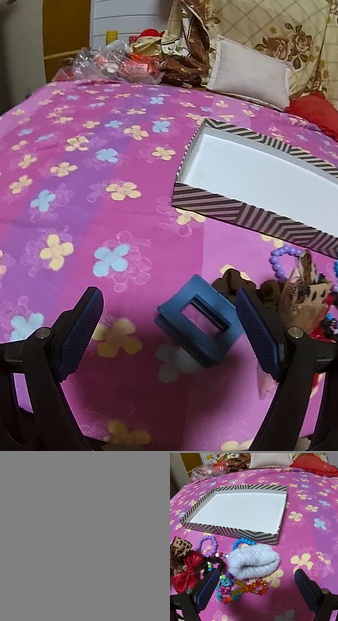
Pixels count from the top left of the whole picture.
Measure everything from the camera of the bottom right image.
**Question:** Give me the range from the camera to the fluffy pale-blue scrunchie at (254, 559).
**Answer:** 5.8 inches

**Question:** The red cushion at (316, 467) to the red bow at (188, 574), how far?
**Answer:** 33.9 inches

**Question:** Any idea how wide the fluffy pale-blue scrunchie at (254, 559) is?
**Answer:** 2.2 inches

